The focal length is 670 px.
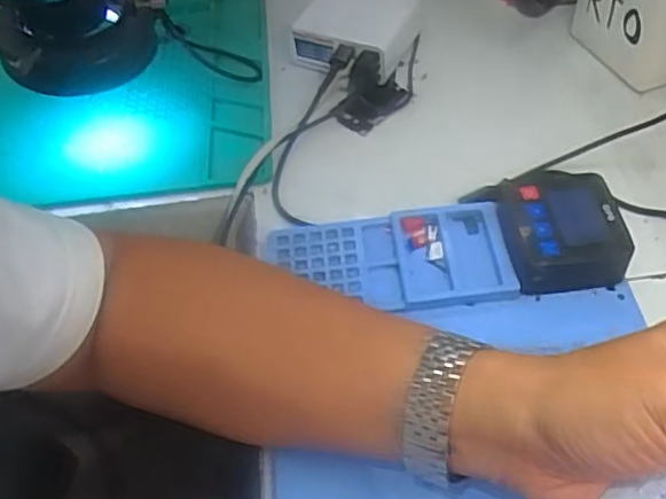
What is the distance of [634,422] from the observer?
23.0 centimetres

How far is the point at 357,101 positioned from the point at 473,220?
0.156 m

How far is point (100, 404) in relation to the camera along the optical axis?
503mm

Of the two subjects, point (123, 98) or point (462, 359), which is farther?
point (123, 98)

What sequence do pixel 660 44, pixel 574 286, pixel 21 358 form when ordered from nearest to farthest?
pixel 21 358
pixel 574 286
pixel 660 44

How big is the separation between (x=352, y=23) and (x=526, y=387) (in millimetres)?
370

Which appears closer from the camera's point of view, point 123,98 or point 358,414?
point 358,414

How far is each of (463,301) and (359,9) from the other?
28.4 centimetres

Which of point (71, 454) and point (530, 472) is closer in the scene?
point (530, 472)

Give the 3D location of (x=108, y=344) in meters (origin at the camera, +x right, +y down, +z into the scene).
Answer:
(-0.118, 0.050, 0.374)

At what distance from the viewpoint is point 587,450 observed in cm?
24.1

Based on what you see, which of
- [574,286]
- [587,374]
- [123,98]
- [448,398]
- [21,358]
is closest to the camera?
[587,374]

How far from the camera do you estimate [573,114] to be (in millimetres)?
554

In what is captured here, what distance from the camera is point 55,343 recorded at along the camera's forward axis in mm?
346

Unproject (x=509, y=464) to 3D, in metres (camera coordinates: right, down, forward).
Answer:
(0.072, 0.087, 0.273)

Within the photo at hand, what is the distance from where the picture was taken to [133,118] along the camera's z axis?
53.9 cm

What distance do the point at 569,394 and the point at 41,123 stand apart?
46.9cm

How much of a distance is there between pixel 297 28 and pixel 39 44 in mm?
207

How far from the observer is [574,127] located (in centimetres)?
54.8

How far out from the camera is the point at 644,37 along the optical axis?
50.2 centimetres

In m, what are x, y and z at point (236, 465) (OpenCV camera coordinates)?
(-0.068, 0.155, 0.503)

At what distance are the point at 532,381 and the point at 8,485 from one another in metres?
0.392

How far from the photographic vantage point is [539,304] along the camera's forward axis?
0.407 m
